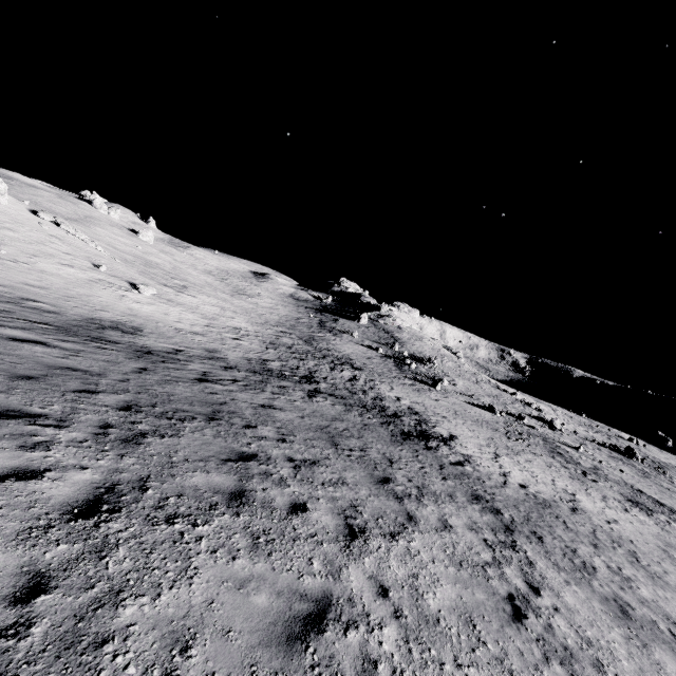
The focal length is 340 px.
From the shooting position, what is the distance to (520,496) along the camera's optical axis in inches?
543

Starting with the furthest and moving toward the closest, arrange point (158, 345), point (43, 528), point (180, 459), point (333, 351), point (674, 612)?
point (333, 351), point (158, 345), point (674, 612), point (180, 459), point (43, 528)

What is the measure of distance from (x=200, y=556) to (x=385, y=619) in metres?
2.50

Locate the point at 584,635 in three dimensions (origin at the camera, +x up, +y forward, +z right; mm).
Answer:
(-5233, 5949, 4341)

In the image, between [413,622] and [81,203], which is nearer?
[413,622]

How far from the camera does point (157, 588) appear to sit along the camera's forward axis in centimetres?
352

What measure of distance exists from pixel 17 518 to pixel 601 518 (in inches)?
816

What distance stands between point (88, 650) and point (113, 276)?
33.5 meters

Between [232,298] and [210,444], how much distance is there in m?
58.0

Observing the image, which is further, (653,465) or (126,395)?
(653,465)

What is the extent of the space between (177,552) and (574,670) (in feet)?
19.3

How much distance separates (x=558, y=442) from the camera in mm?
37625

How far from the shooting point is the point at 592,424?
77.1 m

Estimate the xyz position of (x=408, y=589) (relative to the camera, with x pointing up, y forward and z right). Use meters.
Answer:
(-3.86, 5.18, 1.08)

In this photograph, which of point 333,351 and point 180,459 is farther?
point 333,351

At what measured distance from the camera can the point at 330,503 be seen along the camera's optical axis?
7.00 meters

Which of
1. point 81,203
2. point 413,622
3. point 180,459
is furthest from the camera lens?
point 81,203

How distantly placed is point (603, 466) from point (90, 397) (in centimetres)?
4157

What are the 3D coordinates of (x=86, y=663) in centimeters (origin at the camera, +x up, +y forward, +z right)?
(-253, 263, -196)

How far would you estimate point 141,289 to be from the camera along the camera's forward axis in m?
29.5

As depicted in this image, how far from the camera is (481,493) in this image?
12.2 metres

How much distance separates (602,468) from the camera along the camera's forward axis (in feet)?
102

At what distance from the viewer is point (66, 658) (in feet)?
8.57
